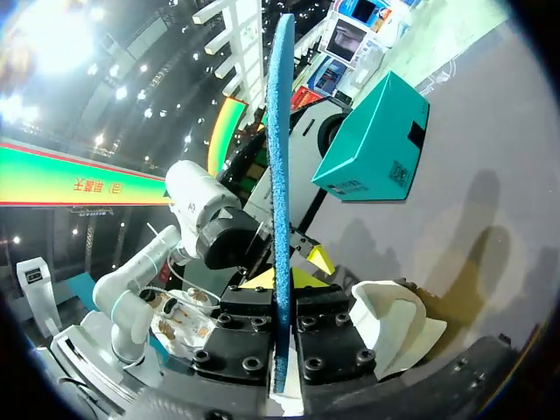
please estimate depth for the spot at pixel (359, 124)
A) 126.2 cm
B) 62.8 cm
C) 253.5 cm
D) 509.3 cm
B
Distance of the spot at pixel (129, 191) from camera < 300 cm?
A) Yes
B) No
B
Work out how far the spot at pixel (247, 228) is from the camera's viewpoint.
A) 11.8 cm
B) 49.3 cm
C) 24.2 cm
D) 100.6 cm
C
For the spot at pixel (334, 349) and the spot at pixel (311, 272), which is farther from the camera?
A) the spot at pixel (311, 272)
B) the spot at pixel (334, 349)
A
